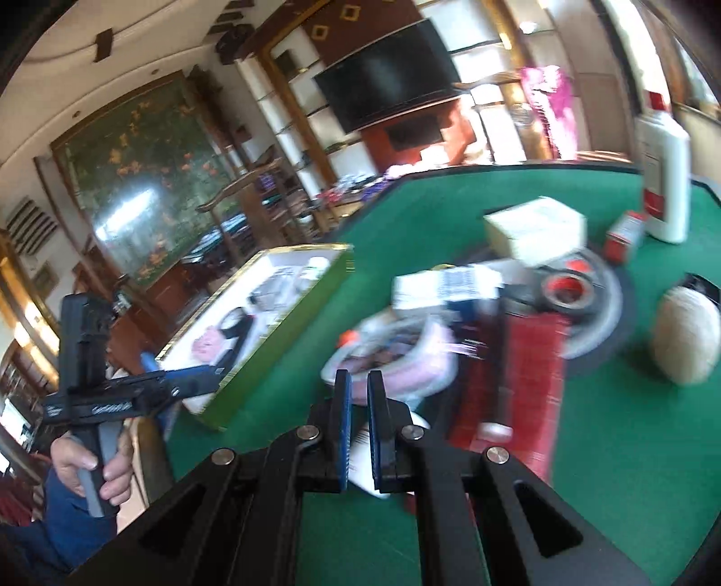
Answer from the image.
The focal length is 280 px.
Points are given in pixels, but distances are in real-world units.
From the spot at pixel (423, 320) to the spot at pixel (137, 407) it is 22.5 cm.
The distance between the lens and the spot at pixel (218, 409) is 26.4 cm.
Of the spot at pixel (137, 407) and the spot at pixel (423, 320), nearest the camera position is the spot at pixel (137, 407).
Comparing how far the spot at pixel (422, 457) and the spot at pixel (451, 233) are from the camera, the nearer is the spot at pixel (422, 457).
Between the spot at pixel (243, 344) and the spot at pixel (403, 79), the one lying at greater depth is the spot at pixel (403, 79).
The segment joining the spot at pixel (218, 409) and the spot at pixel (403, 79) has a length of 233.4 cm.
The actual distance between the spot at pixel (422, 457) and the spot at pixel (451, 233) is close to 38.2 cm.
